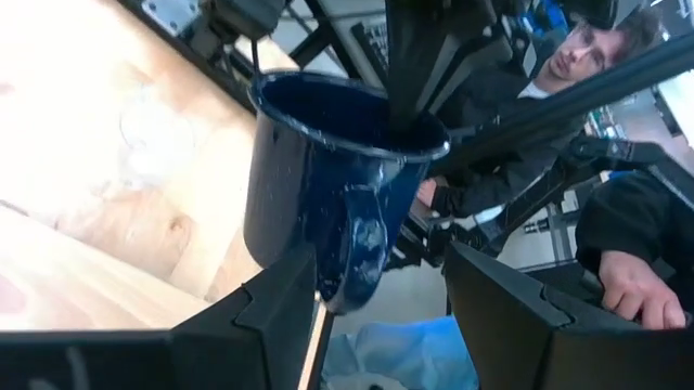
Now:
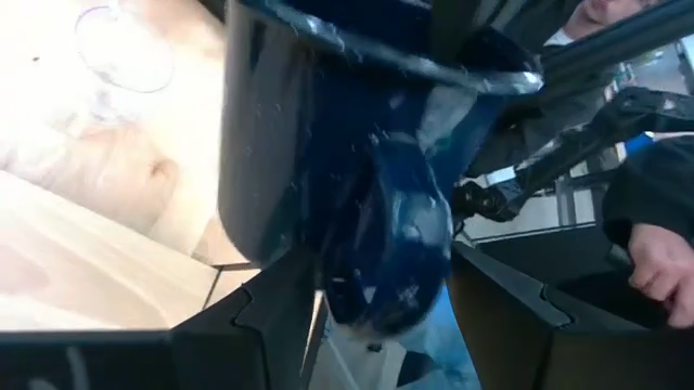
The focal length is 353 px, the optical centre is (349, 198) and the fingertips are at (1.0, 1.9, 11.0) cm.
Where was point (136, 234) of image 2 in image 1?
[158, 281]
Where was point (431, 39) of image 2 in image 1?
[387, 122]
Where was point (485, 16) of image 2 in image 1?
[422, 105]
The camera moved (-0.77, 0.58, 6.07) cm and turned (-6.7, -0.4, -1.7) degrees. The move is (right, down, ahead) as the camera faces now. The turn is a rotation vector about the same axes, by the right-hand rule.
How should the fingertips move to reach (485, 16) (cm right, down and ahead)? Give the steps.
In image 1: (422, 105)
Lens distortion: small
Without the rotation = (422, 105) rotated by (6.7, 0.4, 1.7) degrees = (431, 61)
Shift in x = 431 - 485 = -54 px
Pixels from centre = 431 - 349 = 82 px
Depth = (focal length * move right - pixels from centre * move ahead) / shift = (353 * (-0.77) - 82 * 6.07) / (-54) = (-271.81 - 497.74) / (-54) = -769.55 / (-54) = 14.3 cm
Right of the camera ~ 5.6 cm
Down from the camera ~ -7.5 cm
Offset = (right, down, depth) - fingertips = (5.6, -7.5, 14.3) - (1.0, 1.9, 11.0) = (4.6, -9.4, 3.3) cm
Between the fingers? no
